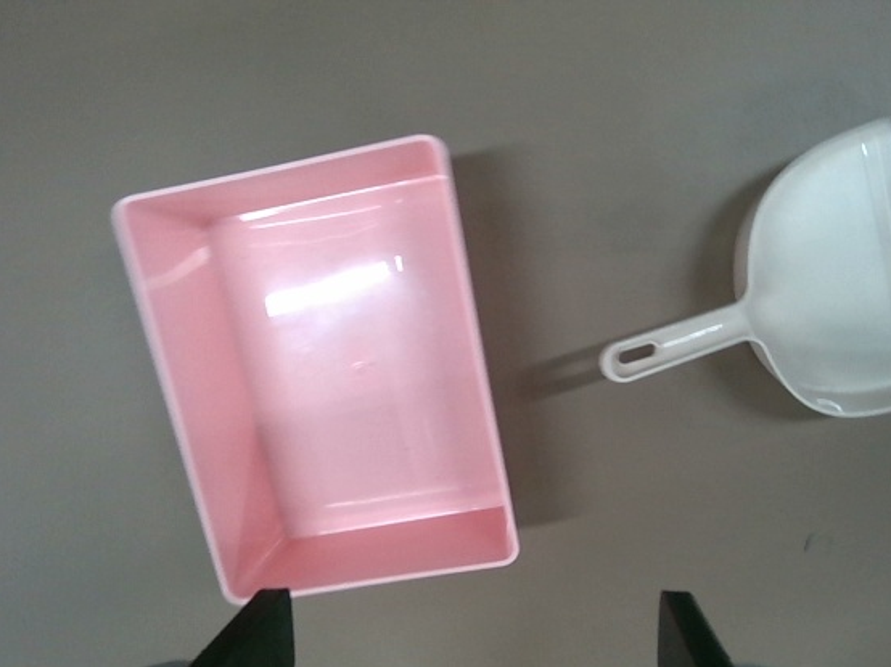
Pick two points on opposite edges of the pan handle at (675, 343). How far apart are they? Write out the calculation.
Actual size ≈ 12.3 cm
Endpoints: (602, 368), (747, 320)
Apparent size = sqrt((747 - 602)^2 + (368 - 320)^2) = 153 px
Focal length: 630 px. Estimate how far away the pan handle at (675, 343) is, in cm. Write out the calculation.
Depth = focal length * actual size / apparent size = 630 * 12.3 / 153 = 50.6 cm
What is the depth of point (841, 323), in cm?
53.8
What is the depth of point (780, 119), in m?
0.514
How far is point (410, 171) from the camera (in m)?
0.504
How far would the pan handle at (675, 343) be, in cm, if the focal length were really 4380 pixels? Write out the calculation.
Depth = focal length * actual size / apparent size = 4380 * 12.3 / 153 = 352.1 cm
